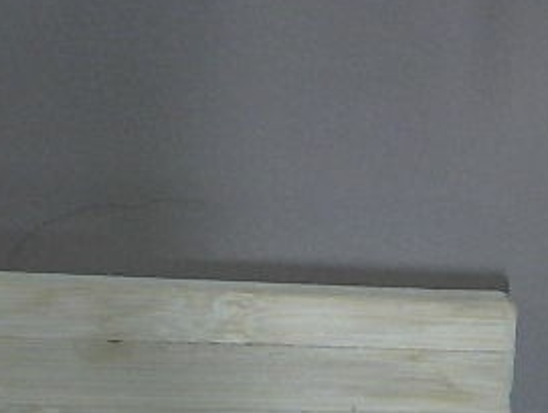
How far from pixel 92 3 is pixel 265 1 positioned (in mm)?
60

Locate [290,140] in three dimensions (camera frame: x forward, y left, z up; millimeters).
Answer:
(331, -6, 23)

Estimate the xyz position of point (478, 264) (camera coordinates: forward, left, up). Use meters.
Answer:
(0.334, -0.074, -0.021)

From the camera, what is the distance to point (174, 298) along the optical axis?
32.3 cm

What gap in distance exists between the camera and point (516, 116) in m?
0.327

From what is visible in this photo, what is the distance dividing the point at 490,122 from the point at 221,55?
98 mm

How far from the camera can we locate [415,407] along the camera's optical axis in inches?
12.85

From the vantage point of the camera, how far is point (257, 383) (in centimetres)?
32.6

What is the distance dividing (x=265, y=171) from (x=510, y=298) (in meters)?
0.100

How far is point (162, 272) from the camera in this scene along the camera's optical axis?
0.337m

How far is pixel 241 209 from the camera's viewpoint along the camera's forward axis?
0.334 metres

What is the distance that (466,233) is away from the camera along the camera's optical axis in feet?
1.092

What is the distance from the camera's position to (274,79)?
0.328 meters

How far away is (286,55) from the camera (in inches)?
12.88

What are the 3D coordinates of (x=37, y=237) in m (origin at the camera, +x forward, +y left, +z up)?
(0.336, 0.082, -0.011)

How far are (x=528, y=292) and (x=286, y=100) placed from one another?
112mm

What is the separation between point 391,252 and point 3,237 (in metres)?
0.135

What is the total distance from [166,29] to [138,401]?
0.419ft
